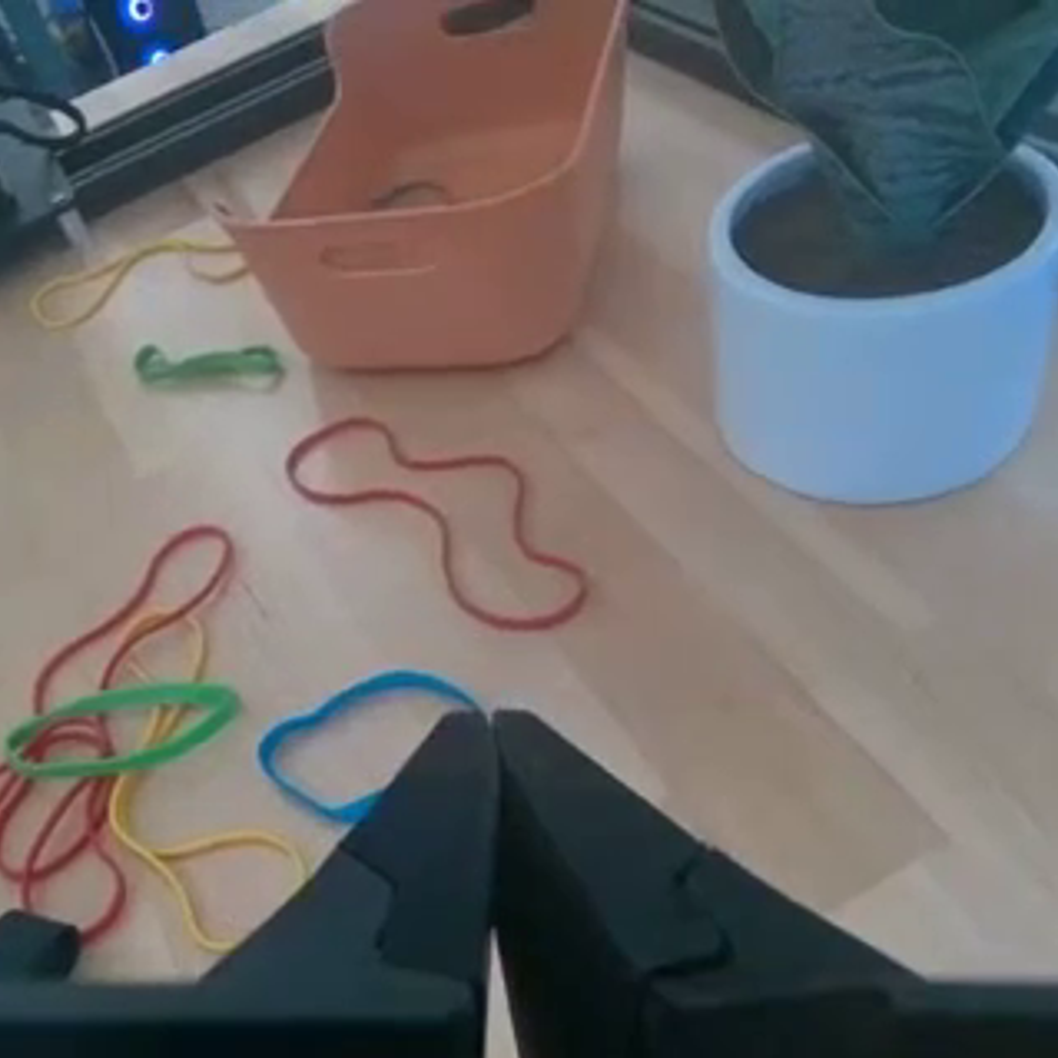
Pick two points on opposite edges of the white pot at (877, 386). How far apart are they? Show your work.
Actual size: about 9.3 cm
Edge pixels: (714, 325), (1053, 325)
Size in the image = 1053 - 714 = 339 px
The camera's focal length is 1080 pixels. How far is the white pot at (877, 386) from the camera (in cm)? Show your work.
Distance from the camera = focal length * actual size / size in the image = 1080 * 9.3 / 339 = 29.6 cm
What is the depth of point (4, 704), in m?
0.376
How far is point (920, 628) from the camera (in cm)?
30.1
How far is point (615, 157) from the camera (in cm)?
47.3
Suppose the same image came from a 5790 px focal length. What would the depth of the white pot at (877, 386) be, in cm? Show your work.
Distance from the camera = focal length * actual size / size in the image = 5790 * 9.3 / 339 = 158.8 cm
